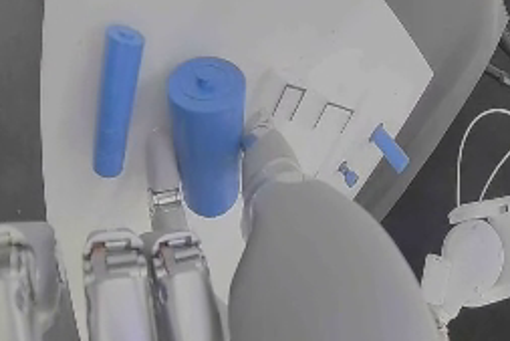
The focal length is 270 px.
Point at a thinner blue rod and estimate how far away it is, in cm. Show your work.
Pixel: (119, 97)
Edge pixels: (109, 177), (125, 26)
Size in pixels = √((125 - 109)² + (177 - 26)²) = 152 px
Real size ≈ 5.1 cm
Depth = focal length · real size / size in pixels = 270 · 5.1 / 152 = 9.1 cm
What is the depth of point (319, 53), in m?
0.157
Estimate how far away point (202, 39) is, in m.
0.111
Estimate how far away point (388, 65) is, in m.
0.213
